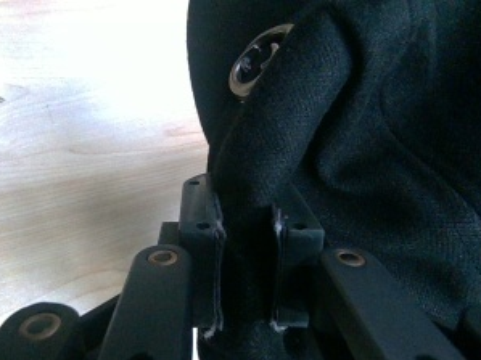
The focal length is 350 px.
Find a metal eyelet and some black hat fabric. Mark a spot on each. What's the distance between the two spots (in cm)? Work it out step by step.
Metal eyelet: at (253, 60), depth ≈ 11.1 cm
Black hat fabric: at (388, 116), depth ≈ 11.2 cm
Offset in the image plane ≈ 4.7 cm
Depth offset = 11.2 - 11.1 = 0.1 cm
Distance = √(offset in the image plane² + depth offset²) = √(4.7² + 0.1²) = 4.7 cm
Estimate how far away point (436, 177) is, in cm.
10.4
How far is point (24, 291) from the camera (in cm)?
24.8
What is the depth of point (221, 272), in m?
0.090
